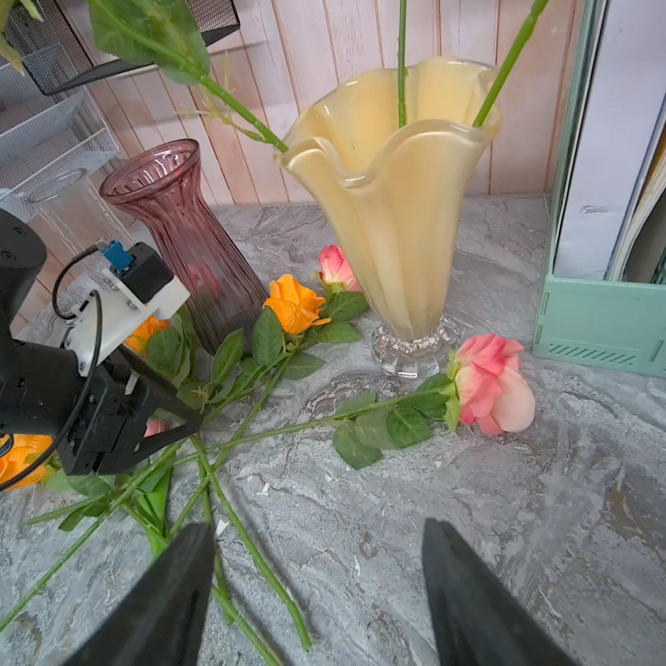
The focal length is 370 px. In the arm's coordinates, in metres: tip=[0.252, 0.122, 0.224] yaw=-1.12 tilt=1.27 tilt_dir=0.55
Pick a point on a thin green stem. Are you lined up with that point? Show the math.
Thin green stem: pixel (403, 75)
Spot straight below the gripper: (417, 660)
Gap right in the image ≈ 0.066 m (as if seen from straight overhead; perspective puts the point's pixel left of the landing spot)
Gap up in the image ≈ 0.294 m
Image right, in the arm's axes = (cos(yaw), sin(yaw)) = (cos(-1.12), sin(-1.12)) = (0.436, -0.900)
Image up, in the arm's axes = (-sin(yaw), cos(yaw)) = (0.900, 0.436)
Move = gap right * image right + gap up * image up = 0.066 * (0.436, -0.900) + 0.294 * (0.900, 0.436) = (0.293, 0.069) m
New position = tip + move = (0.252, 0.122) + (0.293, 0.069) = (0.545, 0.191) m
Length of the move = sqrt(0.293^2 + 0.069^2) = 0.301 m
Lined up (within 0.02 m)? 0.301 >= 0.02, so no
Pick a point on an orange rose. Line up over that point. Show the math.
Orange rose: pixel (295, 303)
Spot straight below the gripper: (417, 660)
Gap right in the image ≈ -0.077 m
Gap up in the image ≈ 0.275 m
Image right, in the arm's axes = (cos(yaw), sin(yaw)) = (cos(-1.12), sin(-1.12)) = (0.436, -0.900)
Image up, in the arm's axes = (-sin(yaw), cos(yaw)) = (0.900, 0.436)
Move = gap right * image right + gap up * image up = -0.077 * (0.436, -0.900) + 0.275 * (0.900, 0.436) = (0.214, 0.189) m
New position = tip + move = (0.252, 0.122) + (0.214, 0.189) = (0.466, 0.311) m
Length of the move = sqrt(0.214^2 + 0.189^2) = 0.286 m
Already lined up (within 0.02 m)? 0.286 >= 0.02, so no
